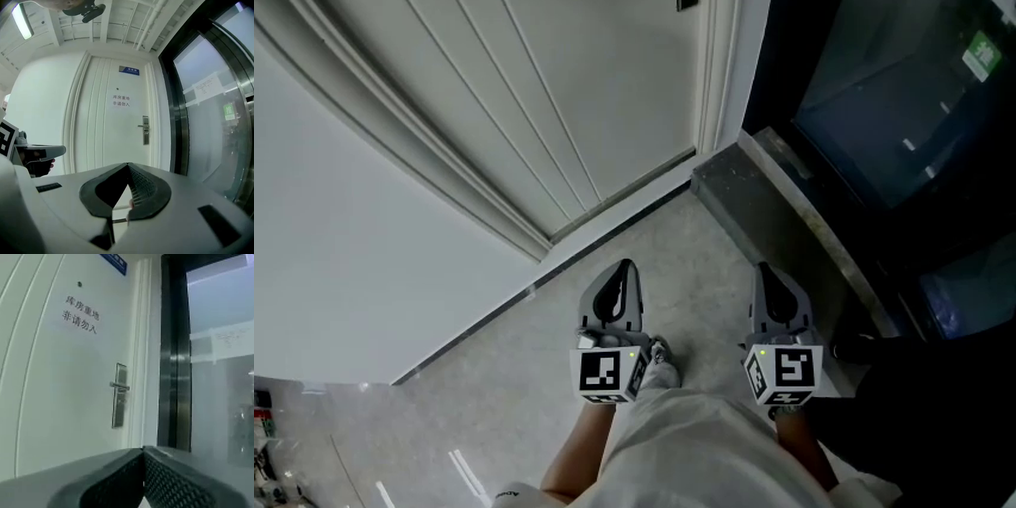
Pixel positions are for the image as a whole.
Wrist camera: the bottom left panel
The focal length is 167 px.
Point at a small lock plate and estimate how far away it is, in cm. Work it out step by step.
Location: (119, 396)
Edge pixels: (118, 363), (121, 426)
Span in the image = sqrt((121 - 118)^2 + (426 - 363)^2) = 63 px
Physical span ≈ 33.2 cm
Depth = focal length * physical span / span in the image = 167 * 33.2 / 63 = 88.0 cm
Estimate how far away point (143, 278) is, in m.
1.119
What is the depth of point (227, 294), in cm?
114.2
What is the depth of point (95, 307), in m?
0.791
